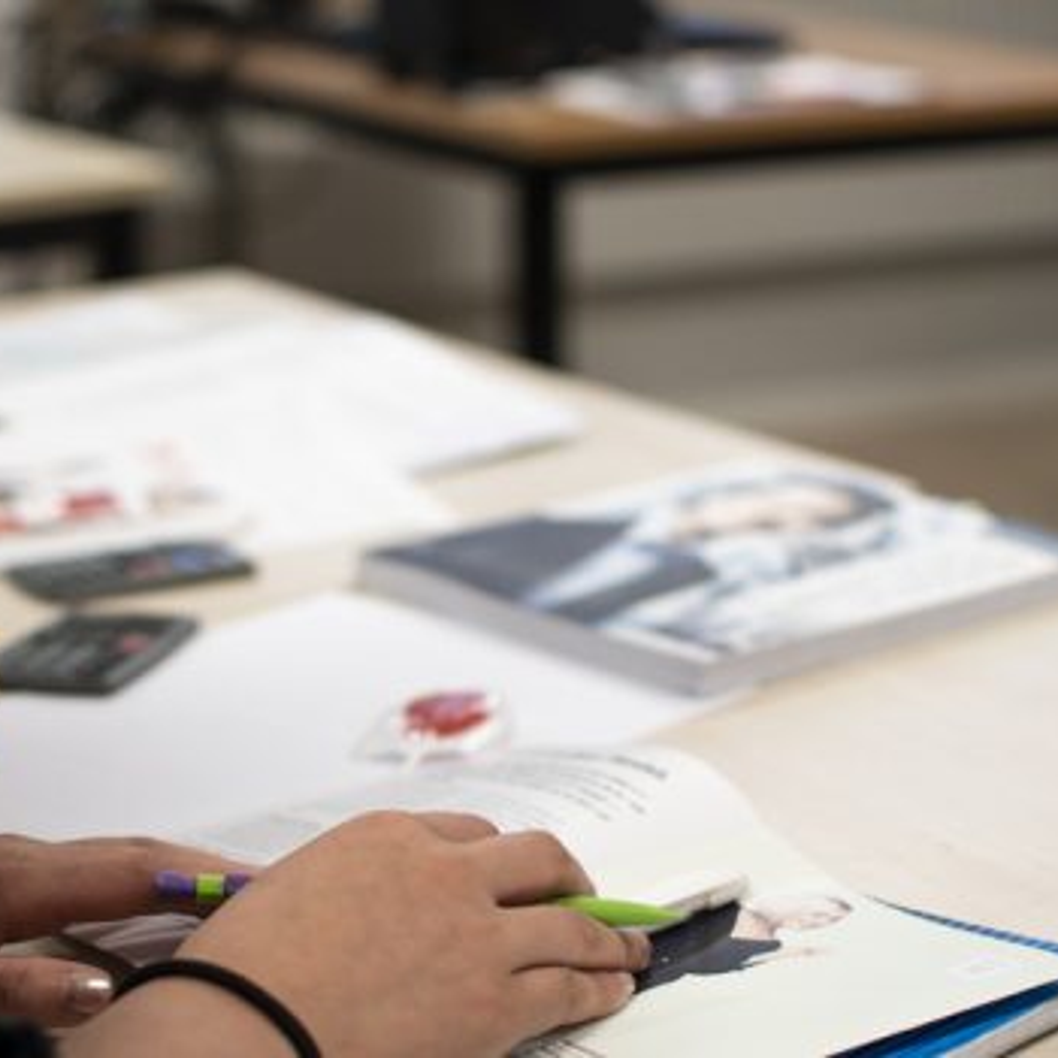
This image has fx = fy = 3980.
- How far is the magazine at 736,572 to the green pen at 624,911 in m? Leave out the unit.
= 0.33
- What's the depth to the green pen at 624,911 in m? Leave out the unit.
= 1.24
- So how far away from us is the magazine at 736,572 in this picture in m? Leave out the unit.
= 1.54
